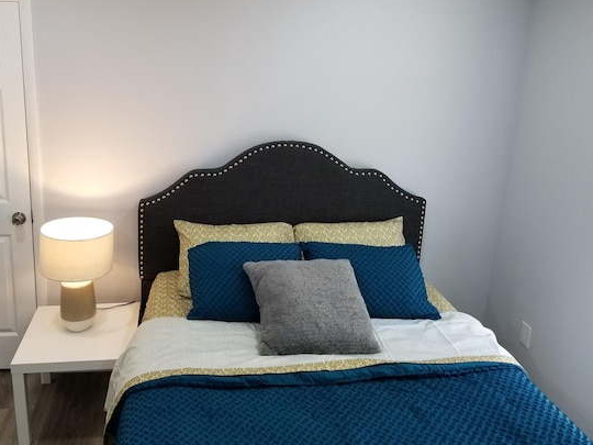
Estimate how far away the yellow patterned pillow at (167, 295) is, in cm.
239.5
